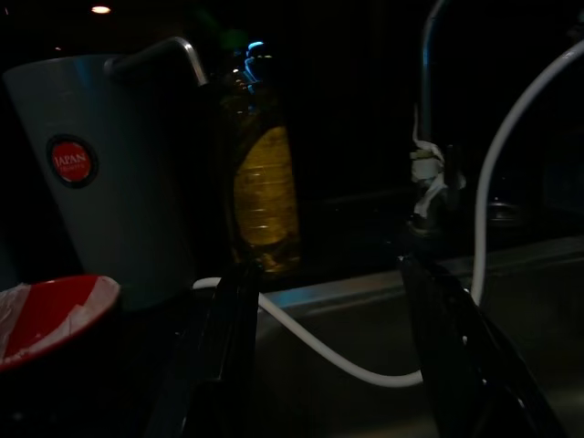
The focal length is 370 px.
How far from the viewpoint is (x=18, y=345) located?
11.88 inches

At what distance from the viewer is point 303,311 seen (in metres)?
0.406

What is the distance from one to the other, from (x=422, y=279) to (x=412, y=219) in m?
0.403

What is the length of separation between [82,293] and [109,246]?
5.3 centimetres

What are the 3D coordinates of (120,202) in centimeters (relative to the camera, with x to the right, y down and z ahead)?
(-16.3, -1.3, 34.6)

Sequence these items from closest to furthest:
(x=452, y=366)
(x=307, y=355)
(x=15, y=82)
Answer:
(x=452, y=366)
(x=15, y=82)
(x=307, y=355)

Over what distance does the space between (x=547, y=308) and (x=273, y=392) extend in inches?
13.66

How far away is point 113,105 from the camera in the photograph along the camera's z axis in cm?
32.7

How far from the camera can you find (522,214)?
48.7cm

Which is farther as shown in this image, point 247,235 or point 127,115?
point 247,235

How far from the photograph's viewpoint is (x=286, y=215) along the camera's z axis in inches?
17.22

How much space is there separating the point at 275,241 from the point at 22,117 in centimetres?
27.6

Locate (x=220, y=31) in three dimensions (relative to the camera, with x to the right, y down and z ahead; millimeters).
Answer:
(-73, -183, 364)

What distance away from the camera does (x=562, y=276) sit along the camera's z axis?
438mm

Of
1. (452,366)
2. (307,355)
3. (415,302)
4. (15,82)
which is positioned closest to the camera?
(452,366)

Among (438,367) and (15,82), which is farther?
(15,82)

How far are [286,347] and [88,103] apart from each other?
0.295 m

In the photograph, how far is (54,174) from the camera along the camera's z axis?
33.6cm

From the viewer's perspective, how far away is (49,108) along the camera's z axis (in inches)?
12.47

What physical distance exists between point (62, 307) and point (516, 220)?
0.522 m

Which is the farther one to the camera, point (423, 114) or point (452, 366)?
point (423, 114)

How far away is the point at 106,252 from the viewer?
35.8cm

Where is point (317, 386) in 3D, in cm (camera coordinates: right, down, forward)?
(2.5, 18.5, 40.0)
